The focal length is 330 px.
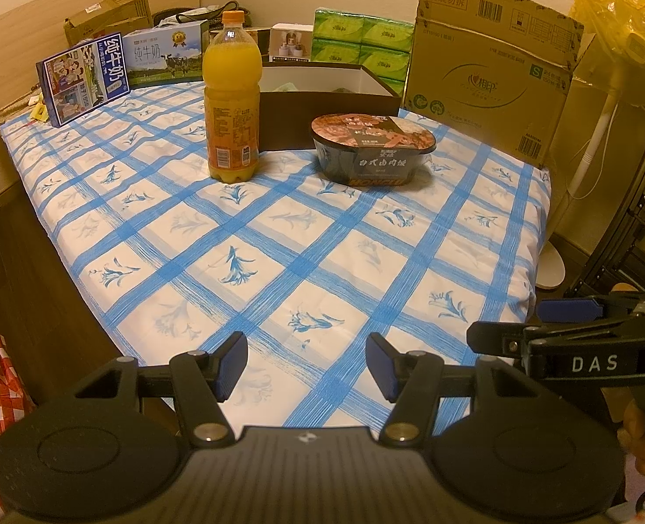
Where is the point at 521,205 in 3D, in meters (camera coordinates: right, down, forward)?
(0.392, -0.110, 0.549)

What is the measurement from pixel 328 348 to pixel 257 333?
0.248 ft

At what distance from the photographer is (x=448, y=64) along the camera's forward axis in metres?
0.651

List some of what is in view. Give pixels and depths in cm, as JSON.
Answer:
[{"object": "orange juice bottle", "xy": [230, 109], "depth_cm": 42.2}, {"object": "white fan stand", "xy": [578, 179], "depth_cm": 84.2}, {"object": "blue-checked bed sheet", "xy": [298, 254], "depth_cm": 41.4}, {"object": "large cardboard box", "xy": [490, 79], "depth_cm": 60.8}, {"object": "dark sealed rice bowl", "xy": [372, 151], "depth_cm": 46.5}]

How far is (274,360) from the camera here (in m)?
0.311

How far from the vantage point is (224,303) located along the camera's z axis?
35.1 centimetres

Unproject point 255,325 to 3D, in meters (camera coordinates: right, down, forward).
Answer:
(-0.071, 0.067, 0.337)

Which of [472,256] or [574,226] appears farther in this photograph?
[574,226]

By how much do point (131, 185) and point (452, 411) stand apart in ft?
1.886

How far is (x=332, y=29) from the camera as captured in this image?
707mm

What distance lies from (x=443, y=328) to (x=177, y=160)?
0.525 meters

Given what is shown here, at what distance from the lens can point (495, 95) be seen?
62.5cm

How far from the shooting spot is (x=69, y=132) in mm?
642

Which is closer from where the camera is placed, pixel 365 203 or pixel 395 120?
pixel 365 203

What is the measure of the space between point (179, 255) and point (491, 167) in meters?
0.651

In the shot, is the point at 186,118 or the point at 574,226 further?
the point at 574,226

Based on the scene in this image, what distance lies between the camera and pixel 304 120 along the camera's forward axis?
0.549m

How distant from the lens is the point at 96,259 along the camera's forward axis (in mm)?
369
